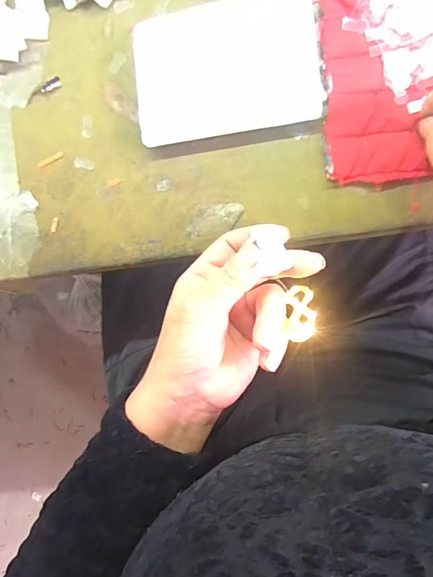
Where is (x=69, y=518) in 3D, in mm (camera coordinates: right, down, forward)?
(-100, 157, 246)

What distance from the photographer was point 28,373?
1.092 metres

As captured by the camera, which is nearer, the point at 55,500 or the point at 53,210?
the point at 55,500

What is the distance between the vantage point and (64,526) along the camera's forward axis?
24.6 cm

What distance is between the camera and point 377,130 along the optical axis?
269 millimetres

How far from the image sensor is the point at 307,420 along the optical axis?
12.42 inches

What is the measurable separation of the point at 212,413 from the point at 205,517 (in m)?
0.088

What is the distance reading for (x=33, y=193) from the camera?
1.004 ft

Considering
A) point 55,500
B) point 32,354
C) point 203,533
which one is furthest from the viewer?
point 32,354

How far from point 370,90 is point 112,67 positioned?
196 mm

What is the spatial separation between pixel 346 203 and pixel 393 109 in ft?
0.223

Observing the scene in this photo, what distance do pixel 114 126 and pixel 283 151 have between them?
0.133 meters

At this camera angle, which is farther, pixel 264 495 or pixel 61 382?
pixel 61 382

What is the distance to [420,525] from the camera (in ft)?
0.446

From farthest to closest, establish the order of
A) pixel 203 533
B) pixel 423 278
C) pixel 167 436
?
pixel 423 278 > pixel 167 436 > pixel 203 533

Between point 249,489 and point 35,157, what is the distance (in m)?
0.293

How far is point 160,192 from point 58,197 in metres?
0.083

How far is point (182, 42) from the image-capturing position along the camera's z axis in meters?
0.291

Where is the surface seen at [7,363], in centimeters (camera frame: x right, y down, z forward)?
(-64.0, 23.3, 112.7)

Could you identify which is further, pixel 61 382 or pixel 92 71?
pixel 61 382

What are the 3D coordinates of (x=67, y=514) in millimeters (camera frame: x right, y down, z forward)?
(-103, 156, 248)

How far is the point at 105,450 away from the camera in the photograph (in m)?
0.242

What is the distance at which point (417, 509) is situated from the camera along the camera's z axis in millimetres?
141
